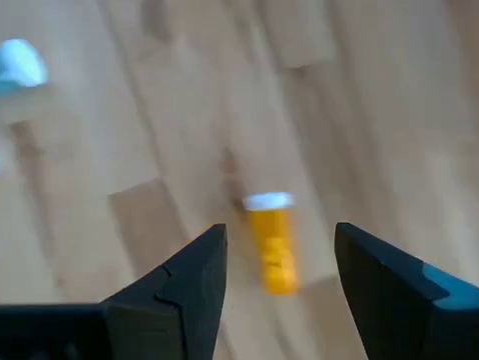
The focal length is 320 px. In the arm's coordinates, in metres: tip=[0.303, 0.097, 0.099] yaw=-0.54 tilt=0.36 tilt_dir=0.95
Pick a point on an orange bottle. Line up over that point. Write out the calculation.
Orange bottle: pixel (272, 241)
Going straight down, the gripper lands at: (269, 210)
Gap right in the picture ≈ 0.003 m
Gap up in the picture ≈ -0.021 m
Picture right, in the arm's axes = (cos(yaw), sin(yaw)) = (cos(-0.54), sin(-0.54)) = (0.858, -0.514)
Picture up, in the arm's axes = (-sin(yaw), cos(yaw)) = (0.514, 0.858)
Move = gap right * picture right + gap up * picture up = 0.003 * (0.858, -0.514) + (-0.021) * (0.514, 0.858) = (-0.008, -0.020) m
New position = tip + move = (0.303, 0.097) + (-0.008, -0.020) = (0.295, 0.077) m
Length of the move = sqrt((-0.008)^2 + (-0.020)^2) = 0.022 m
Lined up already (within 0.02 m)? 0.022 >= 0.02, so no
